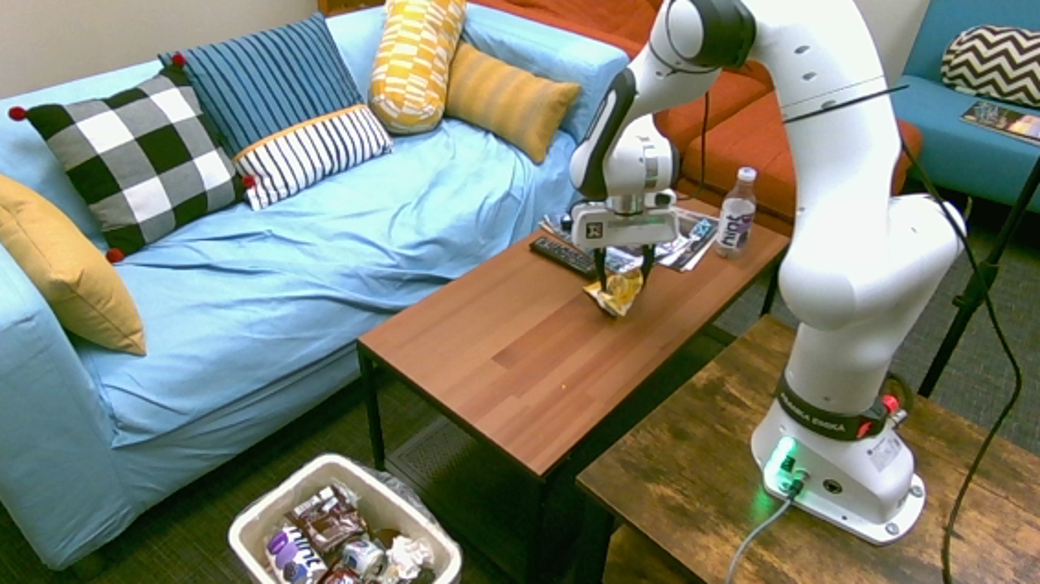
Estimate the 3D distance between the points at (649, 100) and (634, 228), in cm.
35.5
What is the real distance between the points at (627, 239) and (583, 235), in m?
0.084
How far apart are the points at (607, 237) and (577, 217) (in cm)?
6.9
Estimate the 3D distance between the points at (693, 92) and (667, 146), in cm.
17.6
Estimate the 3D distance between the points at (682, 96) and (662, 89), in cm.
3.2
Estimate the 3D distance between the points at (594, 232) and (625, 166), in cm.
20.0
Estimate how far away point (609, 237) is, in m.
1.350
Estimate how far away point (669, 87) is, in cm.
101.8
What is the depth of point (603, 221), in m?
1.339
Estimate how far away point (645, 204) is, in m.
1.310
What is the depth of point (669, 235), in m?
1.362
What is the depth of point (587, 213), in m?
1.328
